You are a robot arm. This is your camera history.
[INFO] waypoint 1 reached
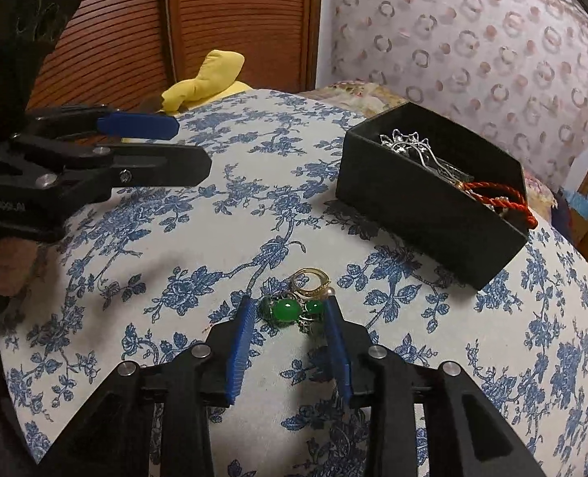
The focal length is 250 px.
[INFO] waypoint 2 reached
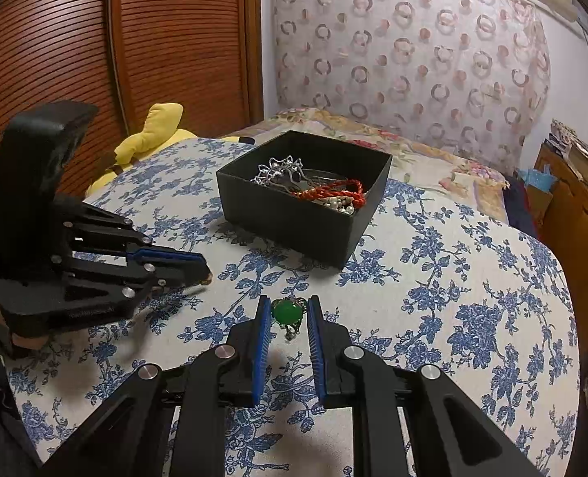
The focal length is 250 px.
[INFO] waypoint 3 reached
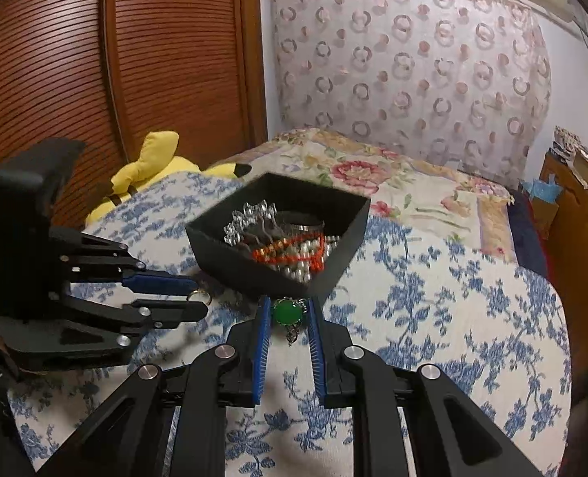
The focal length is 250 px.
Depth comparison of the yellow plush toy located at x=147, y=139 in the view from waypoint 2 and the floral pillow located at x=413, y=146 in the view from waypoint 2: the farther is the floral pillow.
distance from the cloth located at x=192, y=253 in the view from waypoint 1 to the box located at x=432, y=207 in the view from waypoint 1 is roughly 15 cm
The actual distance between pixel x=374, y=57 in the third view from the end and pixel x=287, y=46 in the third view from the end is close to 110 cm.
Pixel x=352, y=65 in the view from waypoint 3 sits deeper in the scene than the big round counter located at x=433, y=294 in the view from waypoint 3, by 139 cm.
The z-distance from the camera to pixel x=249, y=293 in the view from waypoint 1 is 14 cm.
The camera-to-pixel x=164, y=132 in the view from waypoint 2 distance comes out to 59 cm.
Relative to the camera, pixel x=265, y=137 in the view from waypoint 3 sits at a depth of 222 cm.
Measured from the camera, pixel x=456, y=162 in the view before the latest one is 104 cm away.
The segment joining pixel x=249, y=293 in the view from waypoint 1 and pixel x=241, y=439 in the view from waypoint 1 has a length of 8 cm.
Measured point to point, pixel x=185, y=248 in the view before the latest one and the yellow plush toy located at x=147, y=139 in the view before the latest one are 52 cm apart.
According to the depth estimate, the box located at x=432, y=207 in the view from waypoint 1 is 13 cm from the camera.
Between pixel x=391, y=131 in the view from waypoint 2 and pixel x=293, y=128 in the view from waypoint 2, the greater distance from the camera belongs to pixel x=391, y=131 in the view from waypoint 2.
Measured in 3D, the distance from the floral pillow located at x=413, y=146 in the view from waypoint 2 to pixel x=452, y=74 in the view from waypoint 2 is 94 cm.
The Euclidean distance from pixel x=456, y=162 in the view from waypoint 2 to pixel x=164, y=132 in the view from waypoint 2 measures 127 cm.
